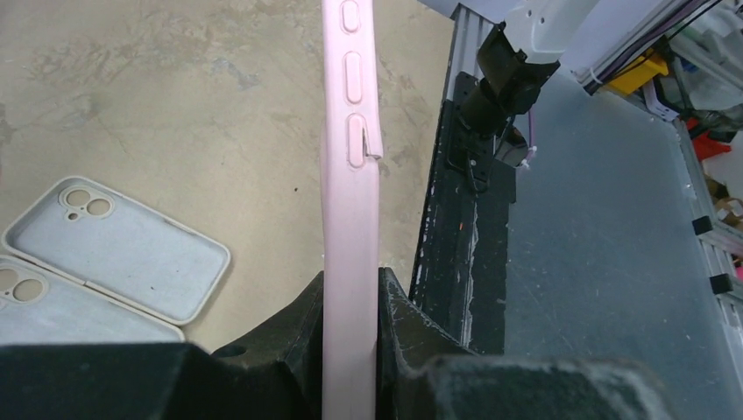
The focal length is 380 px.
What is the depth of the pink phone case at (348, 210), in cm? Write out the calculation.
Actual size ≈ 1.2 cm
Endpoints: (322, 210), (378, 210)
Size in the image = 378 − 322 = 56 px
Distance from the camera = focal length × actual size ÷ size in the image = 380 × 1.2 ÷ 56 = 8.1 cm
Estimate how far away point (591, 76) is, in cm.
73.3
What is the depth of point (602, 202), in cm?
59.2
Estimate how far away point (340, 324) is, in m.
0.079
